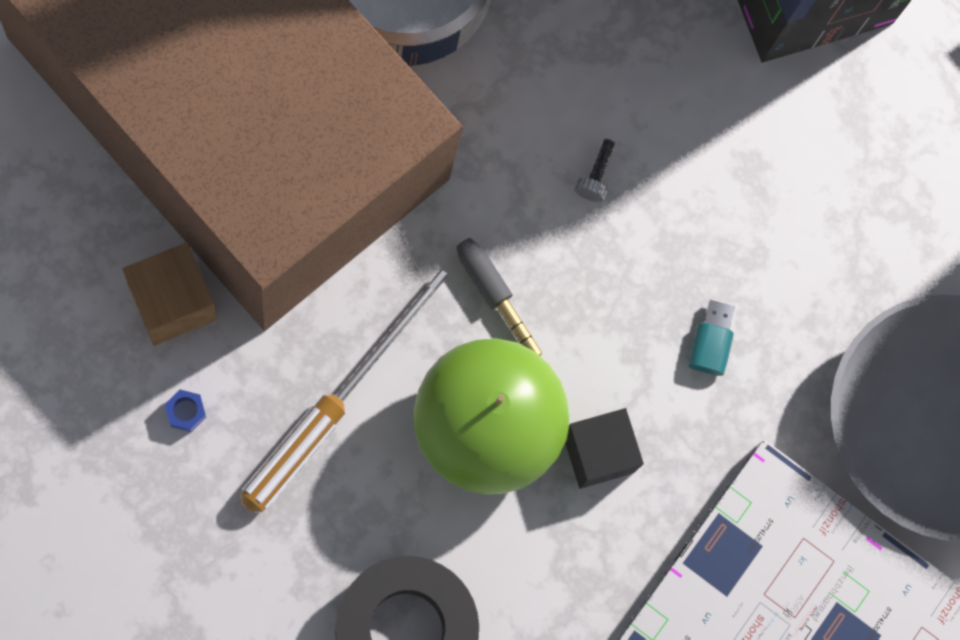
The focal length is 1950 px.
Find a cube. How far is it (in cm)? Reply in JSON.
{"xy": [603, 448], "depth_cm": 84.6}
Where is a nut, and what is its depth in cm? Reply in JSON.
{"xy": [180, 398], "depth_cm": 85.3}
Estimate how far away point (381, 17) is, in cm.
87.3
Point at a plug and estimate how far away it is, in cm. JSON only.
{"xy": [713, 339], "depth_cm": 87.8}
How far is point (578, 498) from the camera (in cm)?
86.6
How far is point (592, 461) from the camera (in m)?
0.844
